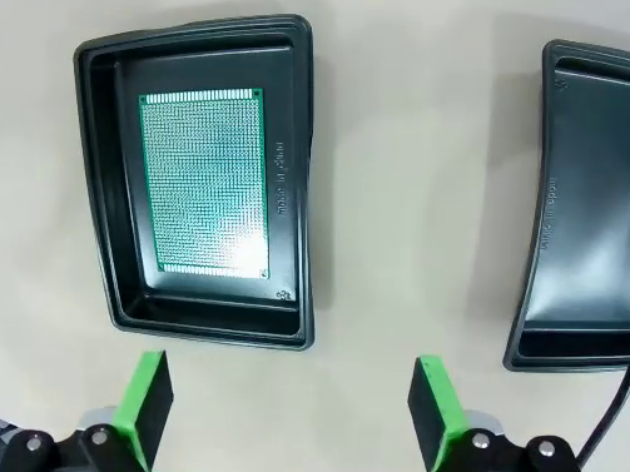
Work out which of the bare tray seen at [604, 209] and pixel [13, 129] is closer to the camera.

bare tray seen at [604, 209]

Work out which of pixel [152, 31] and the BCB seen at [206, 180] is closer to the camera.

pixel [152, 31]

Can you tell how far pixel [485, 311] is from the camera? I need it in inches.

10.8

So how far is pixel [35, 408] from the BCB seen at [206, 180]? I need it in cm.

33.2

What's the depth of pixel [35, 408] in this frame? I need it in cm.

38.2

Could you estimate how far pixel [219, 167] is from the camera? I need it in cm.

26.5

